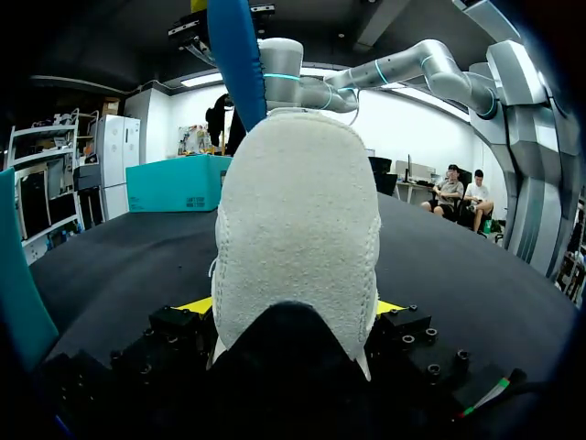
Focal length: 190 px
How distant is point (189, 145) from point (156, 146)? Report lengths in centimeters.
About 67.3 centimeters

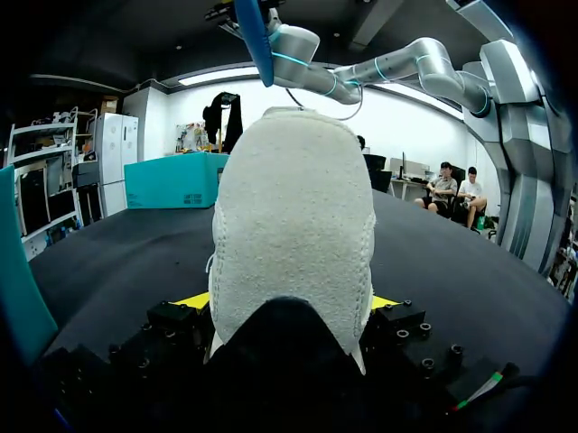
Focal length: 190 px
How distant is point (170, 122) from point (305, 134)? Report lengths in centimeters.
About 413.4 centimeters

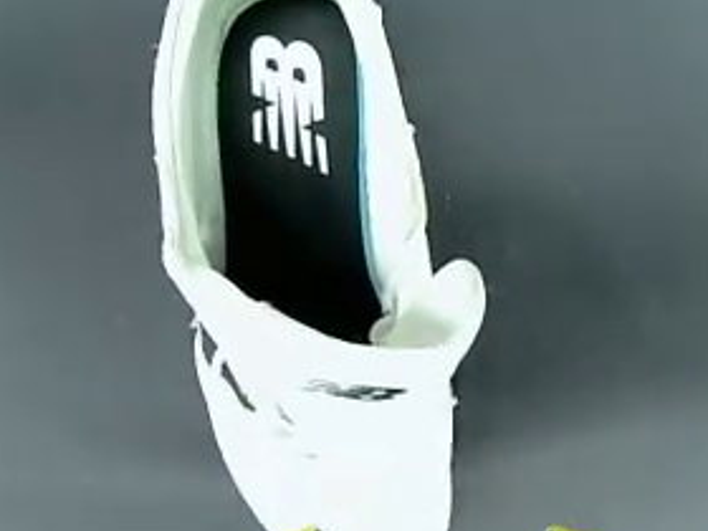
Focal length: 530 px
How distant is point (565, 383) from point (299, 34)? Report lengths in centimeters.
About 21.0 centimeters

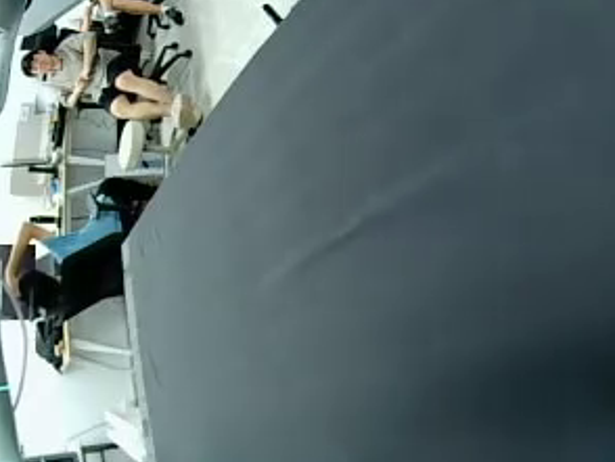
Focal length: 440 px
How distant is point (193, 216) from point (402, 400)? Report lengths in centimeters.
About 56.5 centimeters

